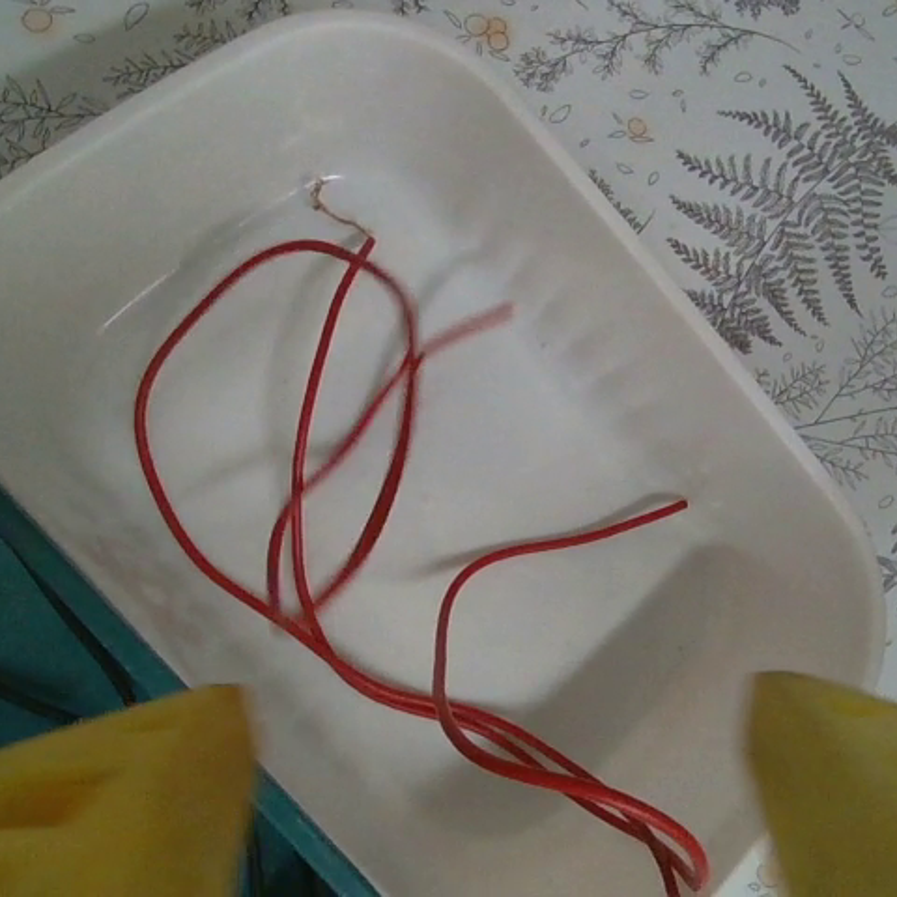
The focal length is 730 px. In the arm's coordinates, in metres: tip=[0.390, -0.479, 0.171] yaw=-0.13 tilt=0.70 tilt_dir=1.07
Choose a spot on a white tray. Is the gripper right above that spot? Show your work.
White tray: at (621, 645)
Spot straight below the gripper: (368, 645)
Offset right in the picture ≈ 0.086 m
Offset up in the picture ≈ -0.003 m
Picture right, in the arm's axes = (cos(yaw), sin(yaw)) = (cos(-0.13), sin(-0.13)) = (0.992, -0.130)
Picture up, in the arm's axes = (-sin(yaw), cos(yaw)) = (0.130, 0.992)
Move = offset right × picture right + offset up × picture up = 0.086 × (0.992, -0.130) + (-0.003) × (0.130, 0.992) = (0.085, -0.014) m
Goal = tip + move = (0.390, -0.479) + (0.085, -0.014) = (0.475, -0.493) m
Distance to move = √(0.085² + (-0.014)²) = 0.086 m
Lined up (within 0.02 m)? 0.086 ≥ 0.02, so no
